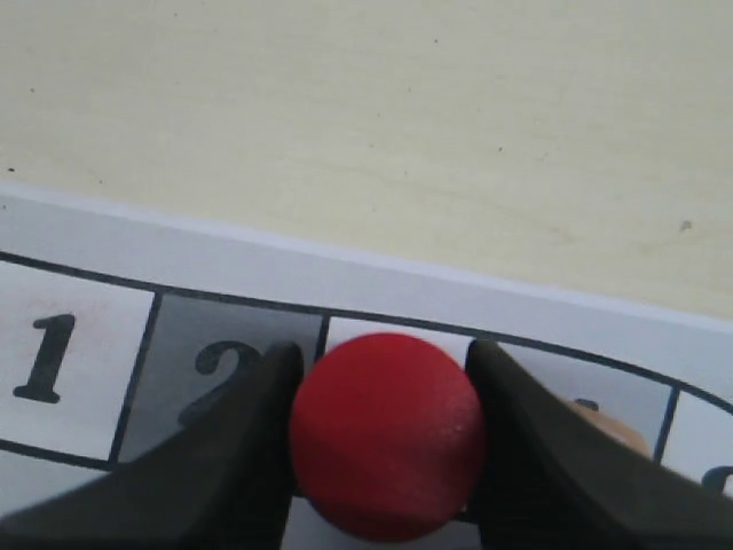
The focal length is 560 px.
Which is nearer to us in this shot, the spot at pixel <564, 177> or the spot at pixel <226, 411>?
spot at pixel <226, 411>

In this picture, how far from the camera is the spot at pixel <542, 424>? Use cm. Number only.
8.3

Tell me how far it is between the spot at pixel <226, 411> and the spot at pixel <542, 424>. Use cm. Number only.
4.7

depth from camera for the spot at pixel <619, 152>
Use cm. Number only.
16.7

